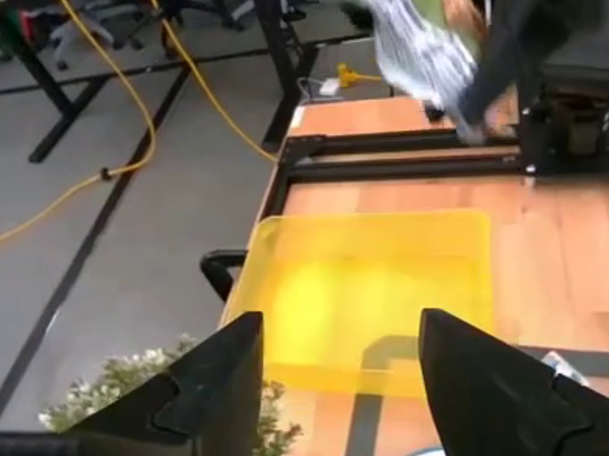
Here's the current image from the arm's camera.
> What's the distance to point x=245, y=224 from the camera position?
Approx. 1.8 m
> Hey, which is nearer the camera, point x=499, y=221 or point x=148, y=199?
Point x=499, y=221
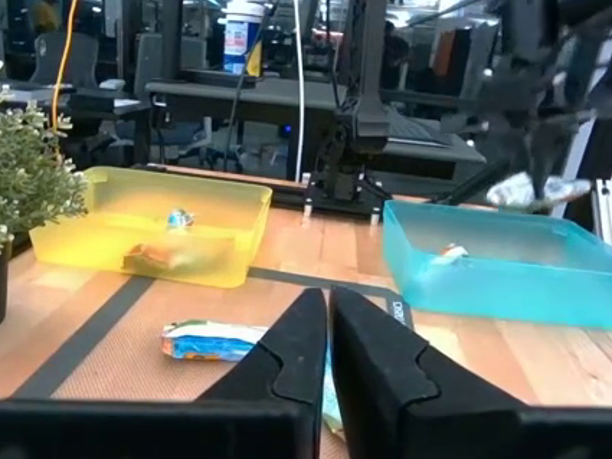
> What's the distance to point x=451, y=291 from the camera position?
Approx. 0.5 m
> Hey, which is nearer the camera, point x=401, y=164 or point x=350, y=399?
Point x=350, y=399
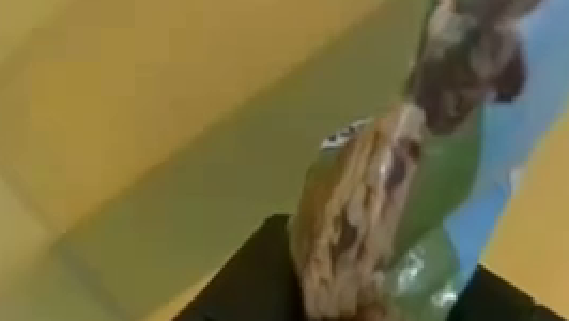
> Hey, which is nearer the camera, point x=214, y=313 or point x=90, y=7?
Point x=214, y=313
